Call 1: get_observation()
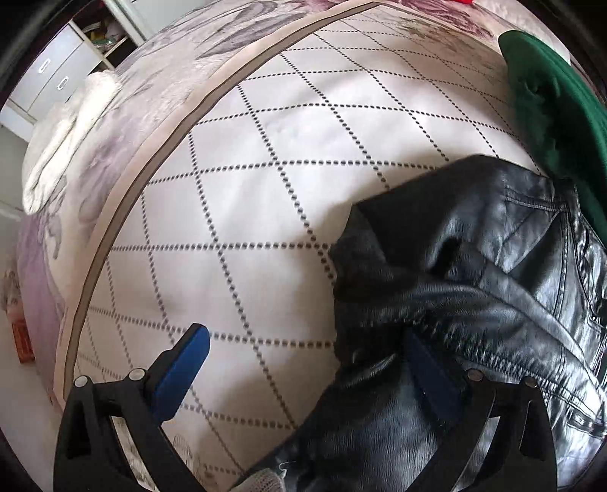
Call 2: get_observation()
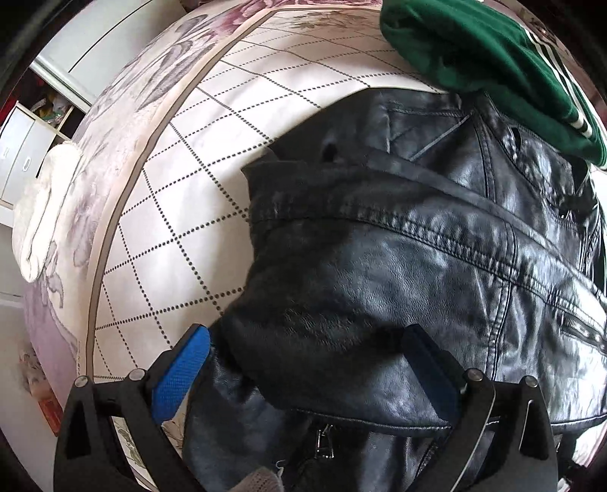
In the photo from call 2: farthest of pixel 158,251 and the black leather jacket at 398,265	Pixel 158,251.
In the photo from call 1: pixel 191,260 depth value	164 millimetres.
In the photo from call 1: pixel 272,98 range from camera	187 millimetres.
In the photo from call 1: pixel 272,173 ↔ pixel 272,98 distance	94 millimetres.
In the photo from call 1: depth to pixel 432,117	159 millimetres.
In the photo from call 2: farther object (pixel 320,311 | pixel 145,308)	Pixel 145,308.
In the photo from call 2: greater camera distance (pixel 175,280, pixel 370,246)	Pixel 175,280.
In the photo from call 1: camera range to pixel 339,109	174 millimetres.
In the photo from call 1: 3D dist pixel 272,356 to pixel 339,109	205 millimetres.
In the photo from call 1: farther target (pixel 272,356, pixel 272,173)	Pixel 272,173.
